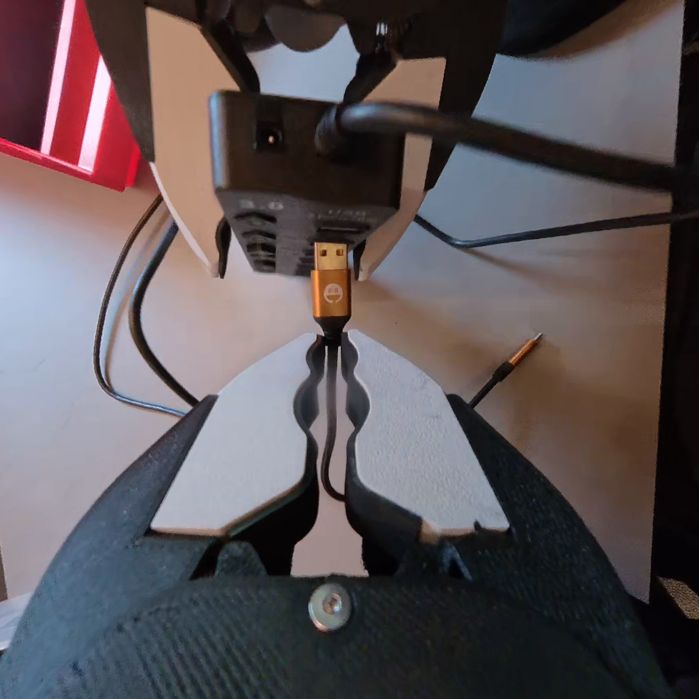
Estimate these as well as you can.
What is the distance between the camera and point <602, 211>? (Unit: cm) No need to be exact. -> That's 23 cm.
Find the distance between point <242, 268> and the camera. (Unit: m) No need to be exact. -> 0.27 m, roughly.
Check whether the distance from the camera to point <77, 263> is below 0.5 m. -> Yes.
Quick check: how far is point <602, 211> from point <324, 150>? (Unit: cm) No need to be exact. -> That's roughly 22 cm.
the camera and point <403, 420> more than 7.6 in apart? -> No.
